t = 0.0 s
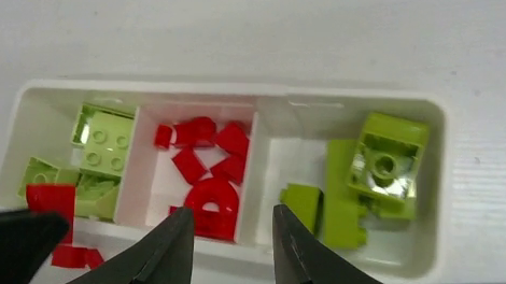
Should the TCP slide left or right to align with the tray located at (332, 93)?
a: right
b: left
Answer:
a
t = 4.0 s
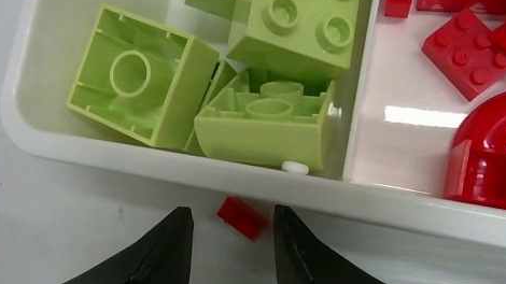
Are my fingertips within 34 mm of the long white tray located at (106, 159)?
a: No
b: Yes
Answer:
a
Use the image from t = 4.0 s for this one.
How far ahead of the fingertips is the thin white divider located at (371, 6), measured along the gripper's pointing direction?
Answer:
26 mm
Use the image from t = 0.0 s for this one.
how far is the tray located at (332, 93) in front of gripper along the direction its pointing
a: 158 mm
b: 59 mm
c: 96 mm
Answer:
c
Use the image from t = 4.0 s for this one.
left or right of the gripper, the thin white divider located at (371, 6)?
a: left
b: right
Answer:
b
